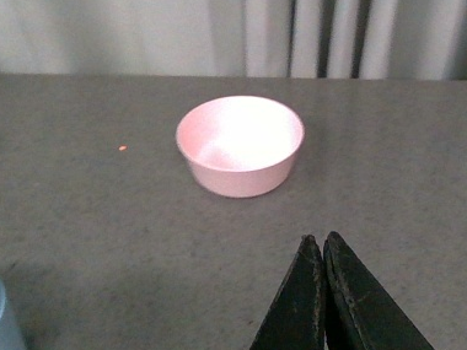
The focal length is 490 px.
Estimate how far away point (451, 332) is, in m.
0.348
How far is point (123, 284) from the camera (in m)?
0.378
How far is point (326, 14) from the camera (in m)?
0.601
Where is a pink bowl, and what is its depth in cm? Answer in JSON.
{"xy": [240, 143], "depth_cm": 52.2}
